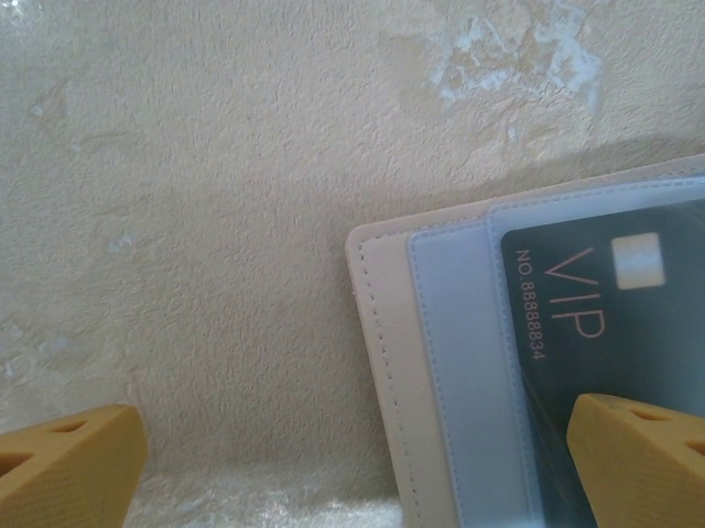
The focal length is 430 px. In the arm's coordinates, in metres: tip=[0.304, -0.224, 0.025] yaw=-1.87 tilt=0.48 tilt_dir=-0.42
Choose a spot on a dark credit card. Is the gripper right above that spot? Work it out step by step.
Dark credit card: at (608, 288)
Going straight down, the gripper lands at: (349, 404)
Offset right in the picture: about 0.055 m
Offset up in the picture: about 0.028 m
Picture right, in the arm's axes = (cos(yaw), sin(yaw)) = (cos(-1.87), sin(-1.87)) = (-0.295, -0.956)
Picture up, in the arm's axes = (-sin(yaw), cos(yaw)) = (0.956, -0.295)
Move = offset right * picture right + offset up * picture up = 0.055 * (-0.295, -0.956) + 0.028 * (0.956, -0.295) = (0.011, -0.061) m
Target = tip + move = (0.304, -0.224) + (0.011, -0.061) = (0.315, -0.285) m
Length of the move = sqrt(0.011^2 + (-0.061)^2) = 0.062 m
Lined up (within 0.02 m)? 0.062 >= 0.02, so no
